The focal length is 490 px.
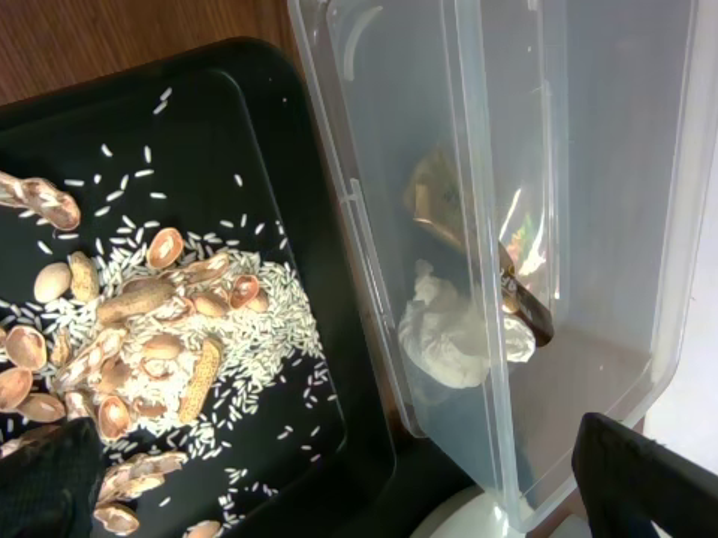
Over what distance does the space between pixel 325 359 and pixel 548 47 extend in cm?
24.6

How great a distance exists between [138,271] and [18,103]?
0.08 meters

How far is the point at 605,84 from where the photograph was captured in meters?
0.31

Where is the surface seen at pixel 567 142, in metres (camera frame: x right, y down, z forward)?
(0.149, -0.090, 0.352)

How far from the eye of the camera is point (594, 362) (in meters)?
0.38

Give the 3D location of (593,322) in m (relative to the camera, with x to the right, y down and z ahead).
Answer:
(0.190, 0.043, 0.401)

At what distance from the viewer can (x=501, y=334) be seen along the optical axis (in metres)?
0.22

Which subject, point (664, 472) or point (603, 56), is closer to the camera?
point (664, 472)

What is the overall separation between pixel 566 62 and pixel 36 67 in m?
0.30

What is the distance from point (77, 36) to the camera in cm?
17.3

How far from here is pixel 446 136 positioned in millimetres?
189

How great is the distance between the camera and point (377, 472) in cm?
30.9

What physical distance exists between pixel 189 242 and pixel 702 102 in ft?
0.95

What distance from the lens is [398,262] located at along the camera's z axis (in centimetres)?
28.7

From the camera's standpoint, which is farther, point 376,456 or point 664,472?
point 376,456

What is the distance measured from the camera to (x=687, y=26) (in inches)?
10.13

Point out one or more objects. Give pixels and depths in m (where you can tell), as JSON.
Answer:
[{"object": "brown-gold crinkled wrapper", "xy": [439, 195]}, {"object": "crumpled white tissue", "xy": [445, 336], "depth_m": 0.284}]

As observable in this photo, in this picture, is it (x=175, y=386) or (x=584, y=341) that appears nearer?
(x=175, y=386)
